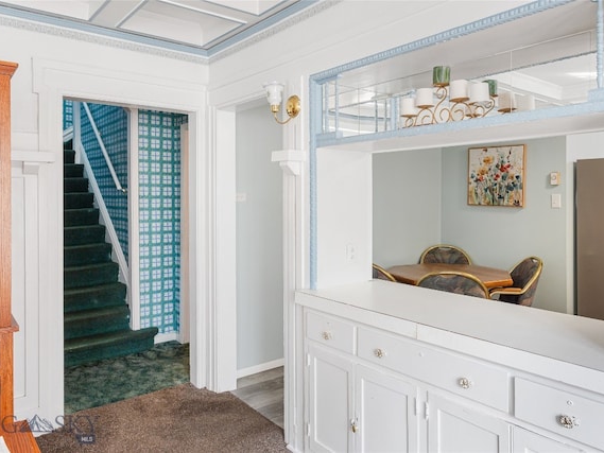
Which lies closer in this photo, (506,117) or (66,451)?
(506,117)

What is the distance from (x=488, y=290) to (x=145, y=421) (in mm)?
2698

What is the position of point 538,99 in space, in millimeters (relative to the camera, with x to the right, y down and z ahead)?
(1007, -542, 2060)

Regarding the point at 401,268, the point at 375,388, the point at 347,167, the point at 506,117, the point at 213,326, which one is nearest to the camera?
the point at 506,117

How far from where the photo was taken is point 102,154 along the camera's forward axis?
5.28 m

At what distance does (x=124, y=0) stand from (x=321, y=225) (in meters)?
1.55

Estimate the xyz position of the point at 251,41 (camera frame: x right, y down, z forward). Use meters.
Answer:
(-0.31, -1.12, 2.97)

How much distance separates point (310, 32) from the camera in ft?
8.36

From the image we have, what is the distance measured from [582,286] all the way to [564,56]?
8.91ft

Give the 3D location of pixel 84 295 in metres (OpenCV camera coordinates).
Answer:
(-2.00, 0.63, 4.52)

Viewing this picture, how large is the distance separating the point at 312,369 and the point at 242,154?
1802mm

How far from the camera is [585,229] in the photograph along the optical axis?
408 cm

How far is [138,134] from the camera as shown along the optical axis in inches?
175

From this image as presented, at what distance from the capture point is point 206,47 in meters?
3.30

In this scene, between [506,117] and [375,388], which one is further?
[375,388]

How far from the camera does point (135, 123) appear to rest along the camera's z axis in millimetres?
4388

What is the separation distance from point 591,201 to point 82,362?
14.6 ft

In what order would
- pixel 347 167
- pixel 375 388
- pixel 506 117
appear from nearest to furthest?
1. pixel 506 117
2. pixel 375 388
3. pixel 347 167

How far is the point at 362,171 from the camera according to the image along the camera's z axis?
2721 millimetres

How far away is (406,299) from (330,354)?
448 millimetres

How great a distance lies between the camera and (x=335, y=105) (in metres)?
2.45

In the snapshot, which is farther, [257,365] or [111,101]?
[257,365]

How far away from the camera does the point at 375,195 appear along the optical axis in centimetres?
483
